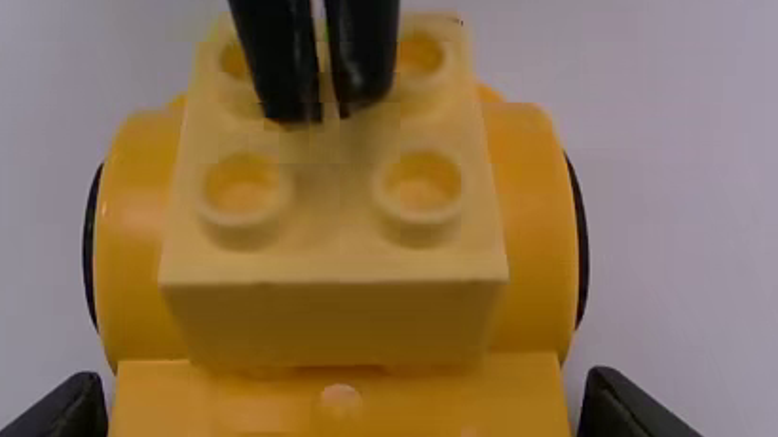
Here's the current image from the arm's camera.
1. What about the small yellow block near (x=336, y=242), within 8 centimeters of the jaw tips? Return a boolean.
True
